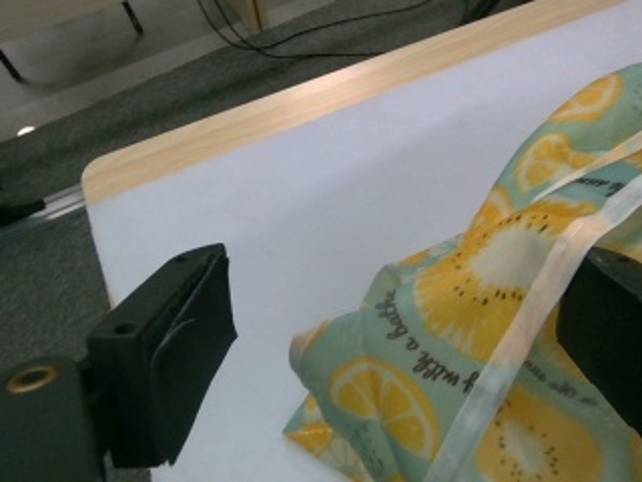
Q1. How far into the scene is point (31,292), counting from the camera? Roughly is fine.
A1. 112 centimeters

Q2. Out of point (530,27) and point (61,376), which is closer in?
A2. Point (61,376)

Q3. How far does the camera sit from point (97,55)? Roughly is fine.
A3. 153 centimeters

